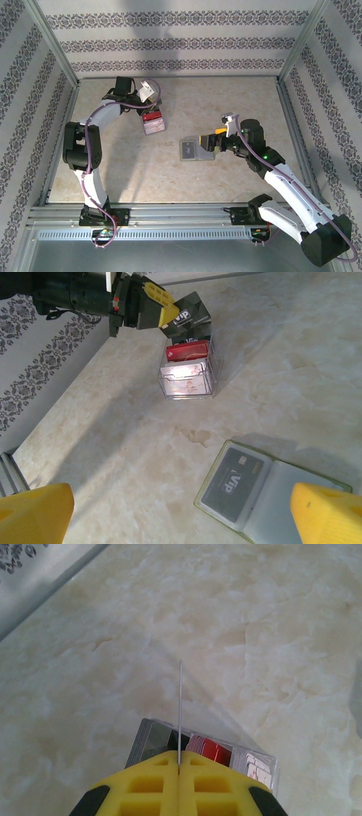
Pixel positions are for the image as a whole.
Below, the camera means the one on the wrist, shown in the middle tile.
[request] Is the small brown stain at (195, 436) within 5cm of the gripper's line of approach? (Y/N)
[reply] N
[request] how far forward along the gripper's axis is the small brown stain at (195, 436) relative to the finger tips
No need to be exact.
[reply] 0.25m
